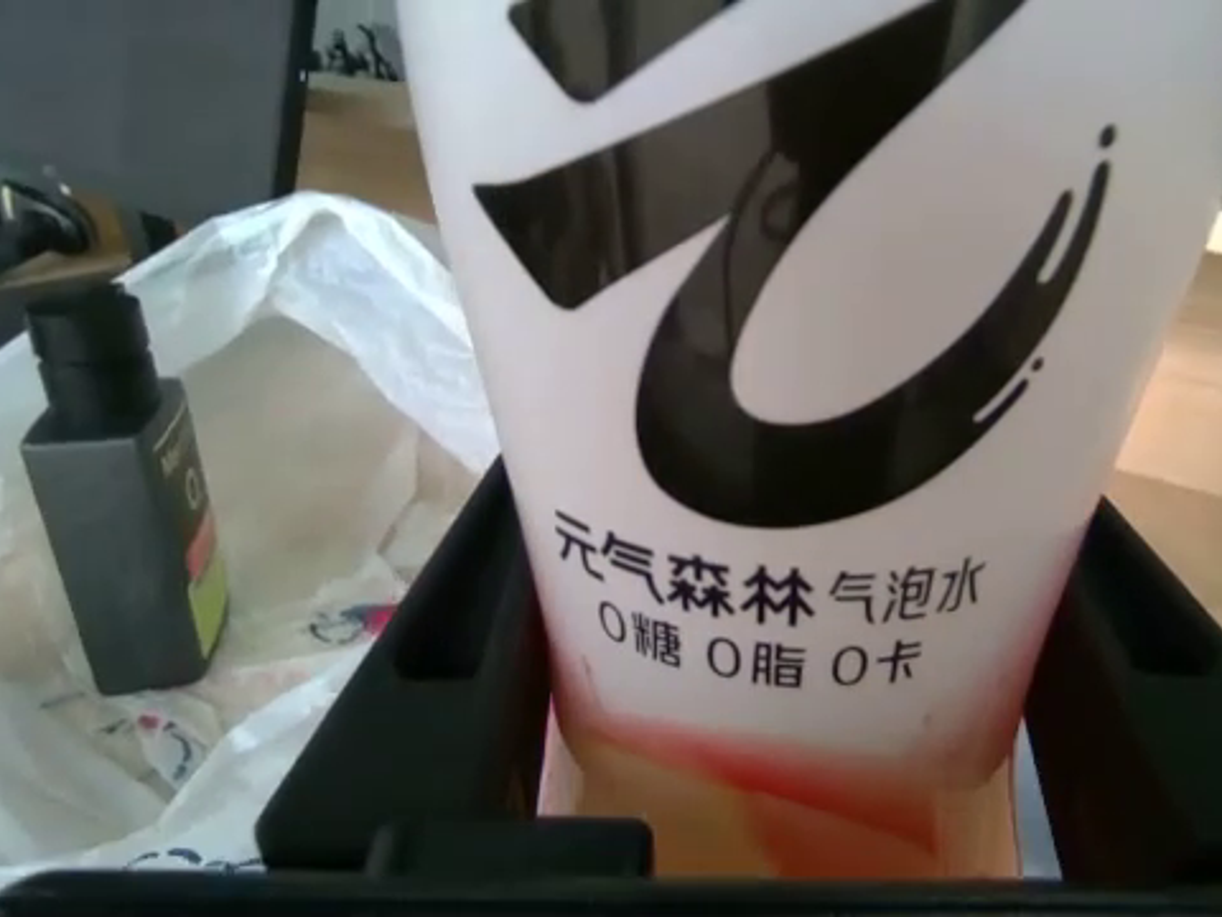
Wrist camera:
distance between the bottle at pixel (110, 444) and the drink at pixel (815, 329)	28 cm
more distant: the bottle at pixel (110, 444) or the drink at pixel (815, 329)	the bottle
the bottle at pixel (110, 444) len	14 cm
